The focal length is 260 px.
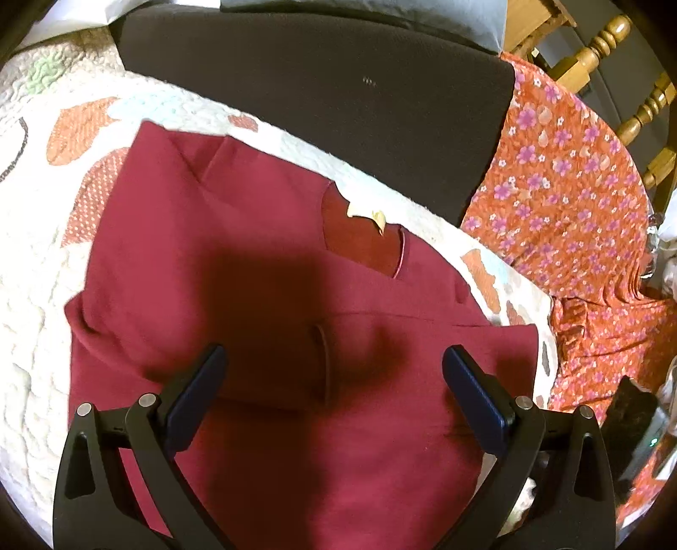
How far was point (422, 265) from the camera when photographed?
0.270m

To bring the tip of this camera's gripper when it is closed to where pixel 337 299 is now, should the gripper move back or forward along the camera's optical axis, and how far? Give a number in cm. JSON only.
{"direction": "forward", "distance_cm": 6.2}

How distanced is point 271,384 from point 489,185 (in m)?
0.380

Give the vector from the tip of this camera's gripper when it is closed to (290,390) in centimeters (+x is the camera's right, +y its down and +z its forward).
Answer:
(-2.8, 3.6, 2.1)

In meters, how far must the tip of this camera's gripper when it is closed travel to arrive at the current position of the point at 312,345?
0.042

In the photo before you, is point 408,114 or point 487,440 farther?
point 408,114

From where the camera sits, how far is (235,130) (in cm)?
22.9

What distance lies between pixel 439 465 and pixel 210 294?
0.236m

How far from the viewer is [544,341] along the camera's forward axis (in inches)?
17.11

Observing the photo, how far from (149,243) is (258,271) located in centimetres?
7.5

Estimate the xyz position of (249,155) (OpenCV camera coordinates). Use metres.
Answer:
(-0.073, -0.104, 0.196)

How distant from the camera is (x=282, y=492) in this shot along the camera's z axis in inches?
4.83

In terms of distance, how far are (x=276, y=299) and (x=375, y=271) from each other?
0.095 metres

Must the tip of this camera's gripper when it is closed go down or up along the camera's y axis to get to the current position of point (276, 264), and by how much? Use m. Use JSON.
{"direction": "up", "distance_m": 0.044}

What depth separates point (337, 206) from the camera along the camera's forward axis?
24.3 cm

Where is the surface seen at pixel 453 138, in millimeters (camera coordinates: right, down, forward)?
(153, -179, 277)

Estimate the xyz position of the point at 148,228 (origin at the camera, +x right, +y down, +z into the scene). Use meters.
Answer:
(-0.119, -0.031, 0.133)

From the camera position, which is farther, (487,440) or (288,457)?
(288,457)

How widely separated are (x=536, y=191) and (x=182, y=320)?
46.9 cm

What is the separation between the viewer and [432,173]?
32.5 centimetres

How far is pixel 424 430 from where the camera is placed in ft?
0.619

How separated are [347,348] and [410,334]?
6.4 cm

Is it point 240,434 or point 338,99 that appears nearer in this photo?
point 240,434

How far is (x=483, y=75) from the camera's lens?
199 millimetres

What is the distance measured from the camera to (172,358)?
0.123 meters

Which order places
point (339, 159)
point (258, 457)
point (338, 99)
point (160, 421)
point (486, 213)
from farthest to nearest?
1. point (486, 213)
2. point (339, 159)
3. point (338, 99)
4. point (258, 457)
5. point (160, 421)

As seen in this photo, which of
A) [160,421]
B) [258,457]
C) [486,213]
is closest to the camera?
[160,421]
